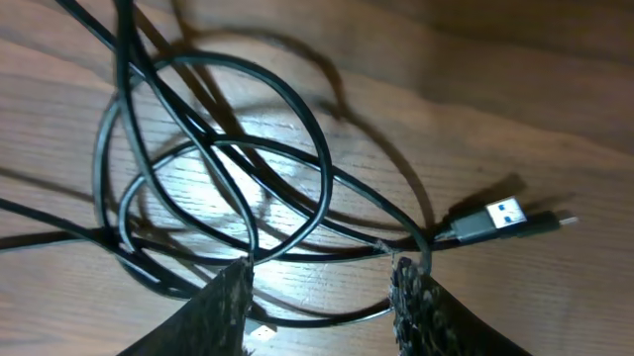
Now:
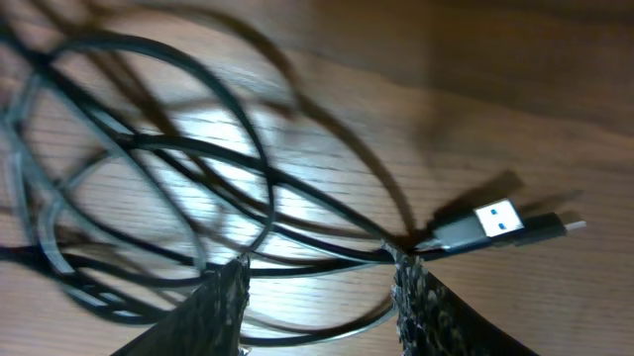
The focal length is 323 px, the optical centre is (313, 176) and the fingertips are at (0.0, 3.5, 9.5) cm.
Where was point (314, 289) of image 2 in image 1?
[340, 274]
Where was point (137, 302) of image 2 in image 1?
[183, 280]
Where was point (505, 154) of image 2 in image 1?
[511, 160]
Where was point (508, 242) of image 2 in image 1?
[512, 235]
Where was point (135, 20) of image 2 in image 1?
[220, 41]
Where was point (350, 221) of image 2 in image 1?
[380, 213]
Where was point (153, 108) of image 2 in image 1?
[222, 112]
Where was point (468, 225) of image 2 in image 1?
[480, 219]
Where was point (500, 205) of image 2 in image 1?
[507, 202]
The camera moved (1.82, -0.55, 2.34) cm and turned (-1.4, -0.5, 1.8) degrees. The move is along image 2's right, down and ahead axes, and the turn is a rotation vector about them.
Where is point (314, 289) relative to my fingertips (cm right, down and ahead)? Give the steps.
Match in image 1: (340, 274)
Lens distortion: small
With the camera's turn undone = (340, 274) rotated by (1.4, 0.5, -1.8) degrees = (346, 265)
Disparity in x = 346 − 314 = 32 px
Pixels from centre = 346 − 313 = 33 px
Depth = (focal length × move right − pixels from centre × move ahead) / disparity = (323 × 1.82 − 33 × 2.34) / 32 = (587.86 − 77.22) / 32 = 510.64 / 32 = 16.0 cm
Right of the camera = (x − centre x) × depth / focal length = (314 − 313) × 16.0 / 323 = 0.0 cm
Down from the camera = (y − centre y) × depth / focal length = (289 − 176) × 16.0 / 323 = 5.6 cm
Offset = (right, down, depth) − fingertips = (0.0, 5.6, 16.0) − (0.0, 3.5, 9.5) = (0.0, 2.1, 6.5) cm
Is that point where the fingertips would close? no
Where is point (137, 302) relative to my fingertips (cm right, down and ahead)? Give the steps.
Match in image 1: (183, 280)
Lens distortion: small
With the camera's turn undone = (183, 280) rotated by (1.4, 0.5, -1.8) degrees = (190, 275)
Disparity in x = 190 − 137 = 53 px
Pixels from centre = 190 − 313 = -123 px
Depth = (focal length × move right − pixels from centre × move ahead) / disparity = (323 × 1.82 − (-123) × 2.34) / 53 = (587.86 − (-287.82)) / 53 = 875.68 / 53 = 16.5 cm
Right of the camera = (x − centre x) × depth / focal length = (137 − 313) × 16.5 / 323 = -9.0 cm
Down from the camera = (y − centre y) × depth / focal length = (302 − 176) × 16.5 / 323 = 6.4 cm
Offset = (right, down, depth) − fingertips = (-9.0, 6.4, 16.5) − (0.0, 3.5, 9.5) = (-9.0, 2.9, 7.0) cm
Is that point where the fingertips would close? no
